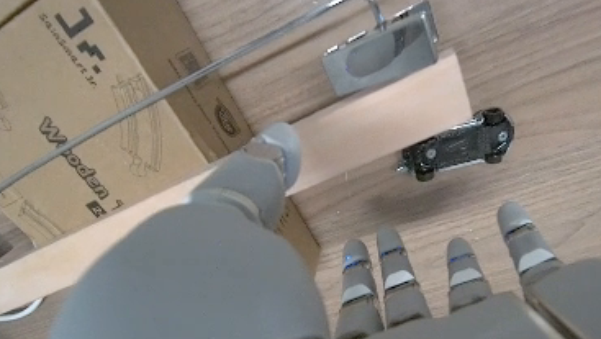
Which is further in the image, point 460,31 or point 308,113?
point 308,113

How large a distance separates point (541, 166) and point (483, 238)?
6.4 centimetres

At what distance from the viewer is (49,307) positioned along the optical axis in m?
0.41

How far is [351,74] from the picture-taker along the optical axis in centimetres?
16.3

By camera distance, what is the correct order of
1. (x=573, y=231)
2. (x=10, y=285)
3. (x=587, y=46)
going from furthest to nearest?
(x=10, y=285) → (x=573, y=231) → (x=587, y=46)

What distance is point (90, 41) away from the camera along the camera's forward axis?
7.69 inches

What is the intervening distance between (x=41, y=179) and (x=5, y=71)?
56 millimetres

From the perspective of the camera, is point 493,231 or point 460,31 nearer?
point 460,31

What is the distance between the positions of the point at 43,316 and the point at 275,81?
0.37 meters

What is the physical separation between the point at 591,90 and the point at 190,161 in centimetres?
23.9

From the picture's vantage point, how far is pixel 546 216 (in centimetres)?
24.4

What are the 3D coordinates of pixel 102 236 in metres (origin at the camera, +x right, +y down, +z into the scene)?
(-0.113, 0.038, 0.230)

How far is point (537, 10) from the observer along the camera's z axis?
19.8cm

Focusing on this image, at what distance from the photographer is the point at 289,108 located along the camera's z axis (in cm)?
25.5

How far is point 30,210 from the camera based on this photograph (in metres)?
0.25

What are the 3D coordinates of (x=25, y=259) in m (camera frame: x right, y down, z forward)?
(-0.169, 0.054, 0.252)

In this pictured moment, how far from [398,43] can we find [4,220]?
37.4cm

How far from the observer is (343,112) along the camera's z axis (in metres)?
0.17

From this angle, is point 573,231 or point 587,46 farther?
point 573,231

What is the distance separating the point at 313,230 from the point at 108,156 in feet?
0.47

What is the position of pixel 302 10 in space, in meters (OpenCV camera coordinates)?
(0.003, -0.083, 0.229)

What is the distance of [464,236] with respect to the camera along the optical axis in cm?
26.5

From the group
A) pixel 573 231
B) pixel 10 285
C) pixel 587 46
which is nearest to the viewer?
pixel 587 46
